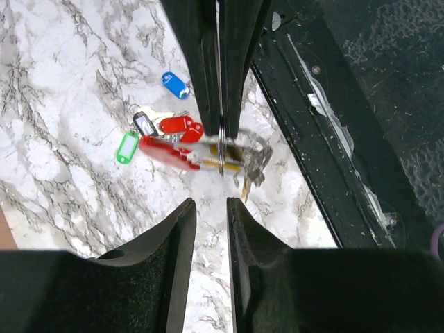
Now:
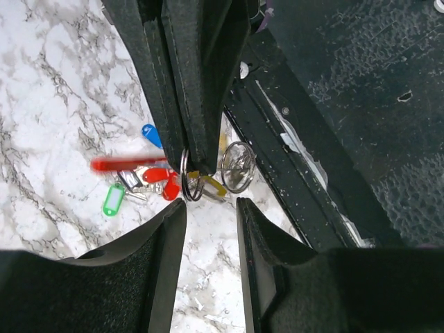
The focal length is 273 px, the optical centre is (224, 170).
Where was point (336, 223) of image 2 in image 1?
[358, 193]
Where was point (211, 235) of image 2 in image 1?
[224, 193]
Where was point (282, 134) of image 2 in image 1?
[309, 95]
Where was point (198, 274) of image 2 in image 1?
[207, 231]
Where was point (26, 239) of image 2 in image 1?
[38, 179]
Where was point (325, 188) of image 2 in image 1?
[349, 156]
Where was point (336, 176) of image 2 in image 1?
[363, 144]
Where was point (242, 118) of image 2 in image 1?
[268, 74]
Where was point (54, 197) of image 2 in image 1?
[68, 139]
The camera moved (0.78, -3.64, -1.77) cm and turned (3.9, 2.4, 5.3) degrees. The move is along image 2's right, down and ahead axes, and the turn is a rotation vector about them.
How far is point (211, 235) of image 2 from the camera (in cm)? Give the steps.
Same point in image 1: (224, 193)
Lens distortion: small
Without the rotation = (224, 193) rotated by (-3.9, -2.4, -5.3) degrees = (216, 212)
Disparity in y = 212 - 235 = -23 px
Pixels from centre = 212 - 170 = 42 px
Depth = (focal length * move down - pixels from centre * move ahead) / disparity = (273 * (-3.64) - 42 * (-1.77)) / (-23) = (-993.72 - (-74.34)) / (-23) = -919.38 / (-23) = 40.0 cm
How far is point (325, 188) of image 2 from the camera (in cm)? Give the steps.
Same point in image 1: (349, 156)
Lens distortion: small
Without the rotation = (349, 156) rotated by (-3.9, -2.4, -5.3) degrees = (334, 164)
Disparity in y = 164 - 188 = -24 px
Pixels from centre = 164 - 170 = -6 px
Depth = (focal length * move down - pixels from centre * move ahead) / disparity = (273 * (-3.64) - (-6) * (-1.77)) / (-24) = (-993.72 - 10.62) / (-24) = -1004.34 / (-24) = 41.8 cm
